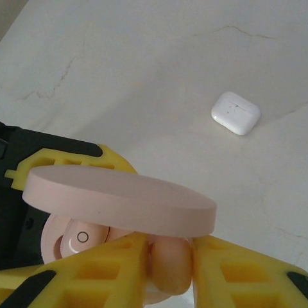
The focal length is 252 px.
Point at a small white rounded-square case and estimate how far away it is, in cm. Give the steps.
Pixel: (235, 112)
Edge pixels: (217, 101), (254, 125)
Span in the image = √((254 - 217)² + (125 - 101)²) = 44 px
Actual span ≈ 5.7 cm
Distance from the camera = focal length · actual span / span in the image = 252 · 5.7 / 44 = 32.6 cm
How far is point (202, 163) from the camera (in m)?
0.346
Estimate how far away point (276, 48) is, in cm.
34.0
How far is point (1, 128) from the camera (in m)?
0.127
